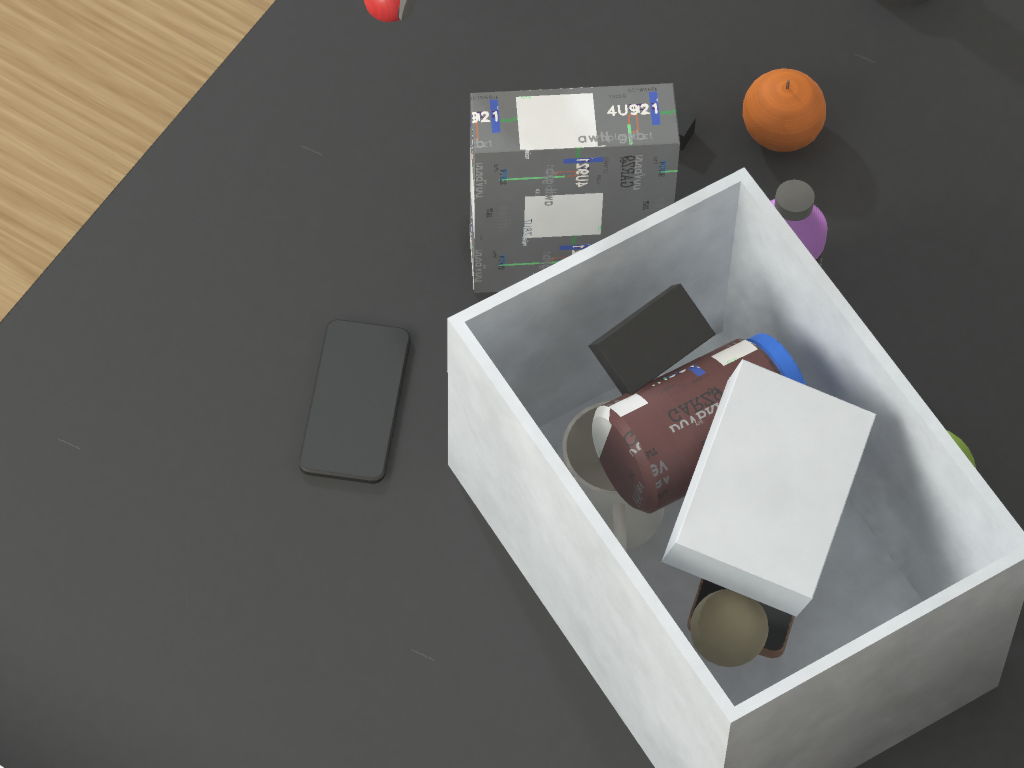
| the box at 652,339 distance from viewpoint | 2.63 m. |
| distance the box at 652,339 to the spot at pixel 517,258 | 0.24 m. |
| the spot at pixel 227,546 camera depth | 2.76 m. |
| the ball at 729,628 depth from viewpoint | 2.56 m. |
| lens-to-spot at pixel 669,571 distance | 2.75 m. |
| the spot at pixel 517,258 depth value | 2.84 m. |
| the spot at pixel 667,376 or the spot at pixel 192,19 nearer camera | The spot at pixel 667,376. |
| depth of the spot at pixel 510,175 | 2.73 m. |
